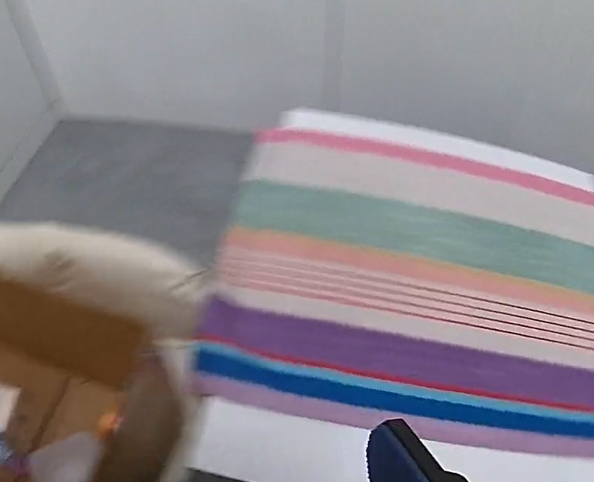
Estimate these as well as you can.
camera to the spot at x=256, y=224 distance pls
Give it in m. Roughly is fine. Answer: 0.58 metres.
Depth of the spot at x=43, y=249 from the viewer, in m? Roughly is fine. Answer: 0.46 metres.
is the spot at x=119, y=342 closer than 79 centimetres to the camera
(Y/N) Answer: Y.
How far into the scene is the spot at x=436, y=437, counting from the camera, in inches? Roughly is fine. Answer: 17 inches.
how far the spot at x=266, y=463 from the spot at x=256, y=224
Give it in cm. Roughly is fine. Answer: 29 centimetres.
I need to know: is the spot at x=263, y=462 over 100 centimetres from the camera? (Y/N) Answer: N.
